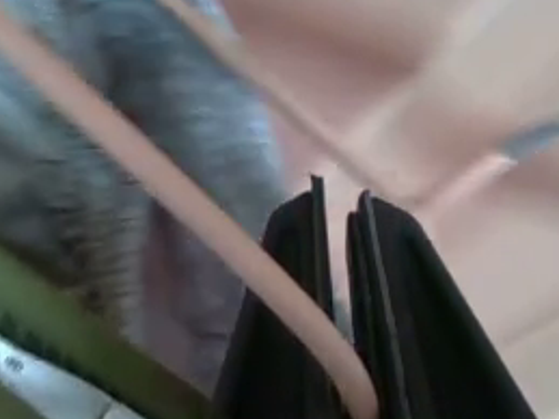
If you stretched a string from pixel (x=378, y=83) straight to pixel (x=525, y=26), how long would it be? I need it in meters. Number only.
Answer:
0.074
What depth does the camera see pixel (x=525, y=26) at? I need it in meters. Number only.
Answer:
0.333
please estimate depth for pixel (x=426, y=78)
I need it in meters. Number only.
Answer:
0.359
How much distance separates the camera from pixel (x=456, y=48)? I need it in meters. Number only.
Answer:
0.344
Camera distance of pixel (x=378, y=83)? I need it in meters. Number only.
Answer:
0.362
I need the actual distance from pixel (x=456, y=48) to pixel (x=450, y=5), not the on-screen one. I need it in meters. Number only.
Answer:
0.025
How far is pixel (x=426, y=24) from where the picture was taken? I need it in meters. Number only.
Answer:
0.335
